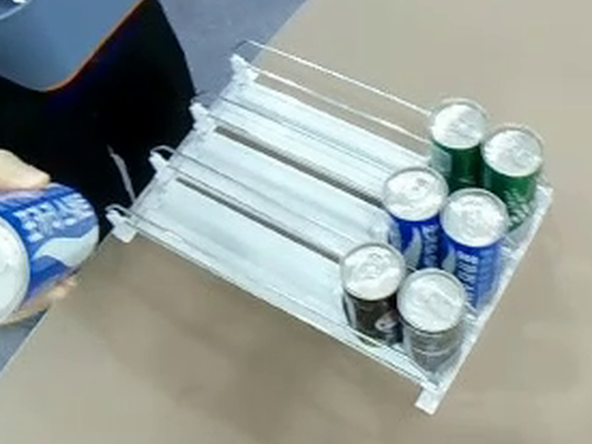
Tell me how far into the scene point 116,354 sits, measured from the camera. Use millimetres.
742 millimetres

Guess how far point 13,119 is from the lens. Use millimetres.
855 millimetres

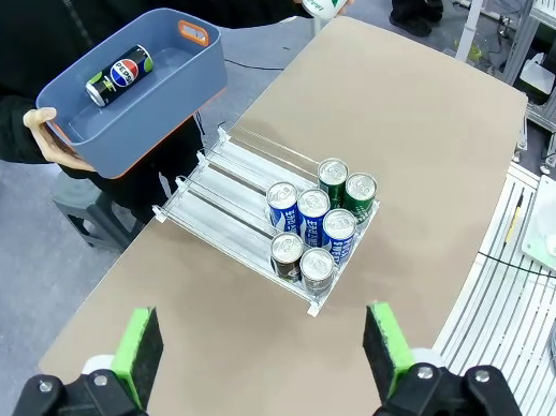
Tell me how far into the scene point 359,360 sits, measured from the camera. Use millimetres.
623 millimetres

Guess how far point 259,382 is from the lens. Use millimetres.
620 millimetres

